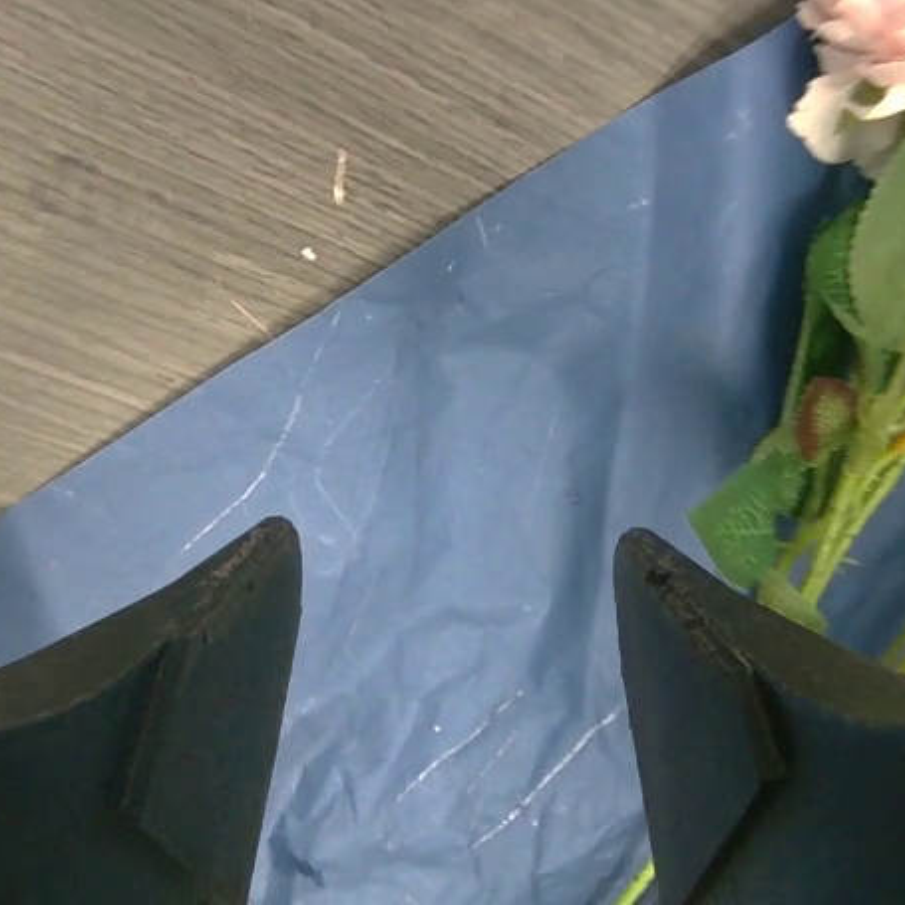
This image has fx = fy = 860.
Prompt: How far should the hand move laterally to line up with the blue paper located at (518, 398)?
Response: 15 millimeters right

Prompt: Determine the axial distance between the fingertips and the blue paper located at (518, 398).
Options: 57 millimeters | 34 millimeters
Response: 57 millimeters

